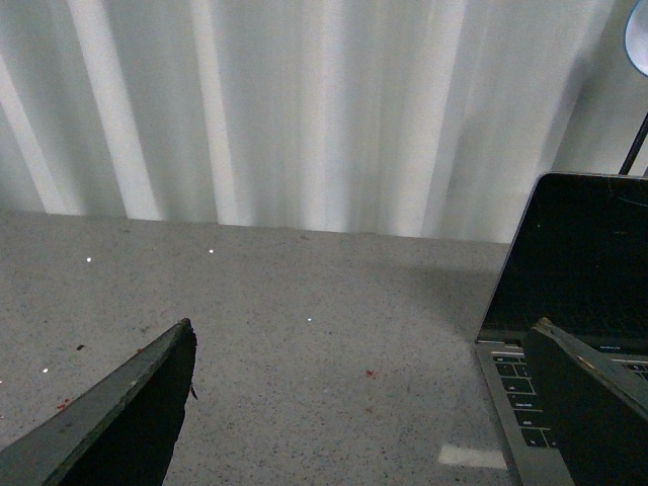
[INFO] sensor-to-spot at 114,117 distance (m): 0.568
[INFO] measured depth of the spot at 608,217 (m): 0.340
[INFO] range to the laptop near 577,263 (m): 0.372
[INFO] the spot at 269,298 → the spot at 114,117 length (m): 0.343
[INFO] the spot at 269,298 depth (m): 0.502
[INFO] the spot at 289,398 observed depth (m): 0.374
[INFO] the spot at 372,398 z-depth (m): 0.378
